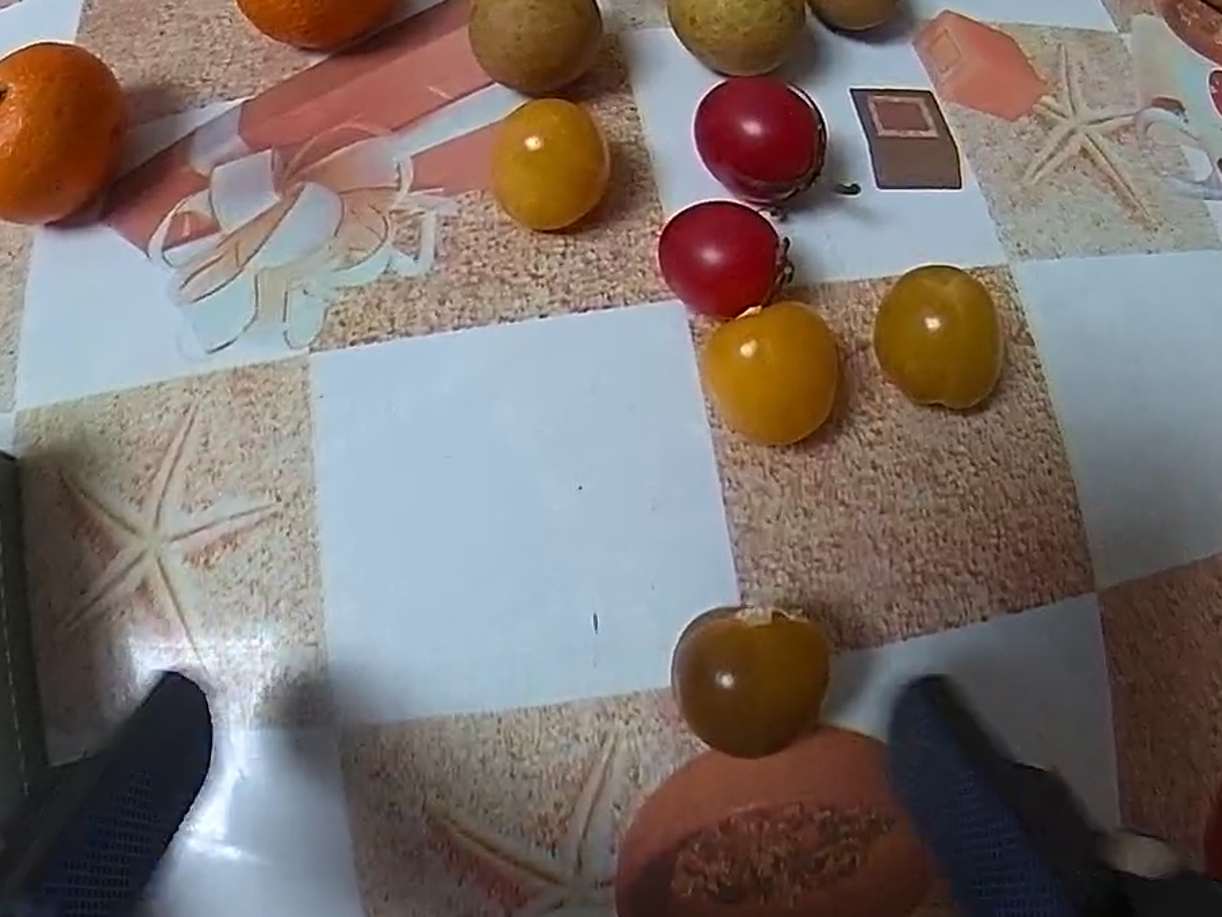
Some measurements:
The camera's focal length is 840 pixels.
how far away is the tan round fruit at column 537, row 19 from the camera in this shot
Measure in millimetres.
The depth of the tan round fruit at column 537, row 19 is 137 millimetres.
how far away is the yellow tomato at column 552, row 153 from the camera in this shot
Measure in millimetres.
The depth of the yellow tomato at column 552, row 153 is 132 millimetres.
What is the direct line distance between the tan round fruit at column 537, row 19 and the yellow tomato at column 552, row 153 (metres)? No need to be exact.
Measured in 3D, the distance from the tan round fruit at column 537, row 19 to the yellow tomato at column 552, row 153 is 0.03 metres.
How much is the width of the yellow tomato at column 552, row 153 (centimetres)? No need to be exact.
The physical width of the yellow tomato at column 552, row 153 comes out to 2 centimetres.
